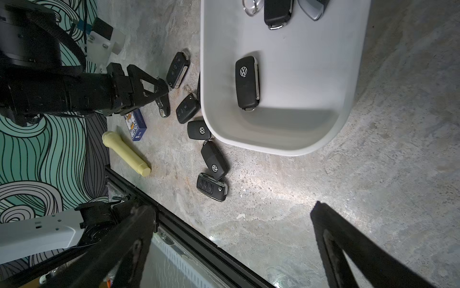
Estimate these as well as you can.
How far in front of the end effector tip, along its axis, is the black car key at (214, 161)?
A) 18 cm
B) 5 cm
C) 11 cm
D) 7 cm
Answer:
A
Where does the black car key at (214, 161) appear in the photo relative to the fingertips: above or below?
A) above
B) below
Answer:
A
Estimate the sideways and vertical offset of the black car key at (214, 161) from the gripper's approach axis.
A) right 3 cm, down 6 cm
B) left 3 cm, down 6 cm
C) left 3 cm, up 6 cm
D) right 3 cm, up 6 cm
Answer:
B
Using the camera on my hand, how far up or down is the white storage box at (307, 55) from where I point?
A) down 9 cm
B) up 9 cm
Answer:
B
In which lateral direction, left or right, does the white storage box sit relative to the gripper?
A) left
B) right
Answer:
B
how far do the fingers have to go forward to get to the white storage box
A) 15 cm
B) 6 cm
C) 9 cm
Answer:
A
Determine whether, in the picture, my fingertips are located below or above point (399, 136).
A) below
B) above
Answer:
A
